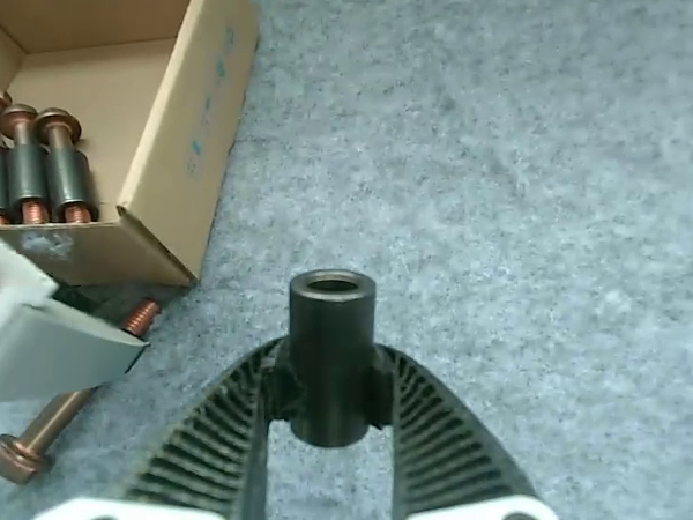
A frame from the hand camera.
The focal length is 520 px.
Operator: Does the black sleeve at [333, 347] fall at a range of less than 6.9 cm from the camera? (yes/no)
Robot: no
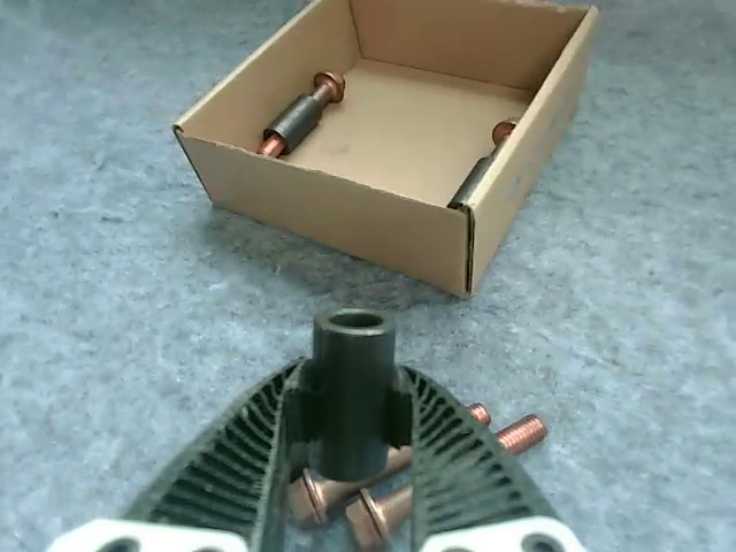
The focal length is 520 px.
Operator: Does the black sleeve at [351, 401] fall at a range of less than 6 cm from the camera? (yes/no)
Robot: no
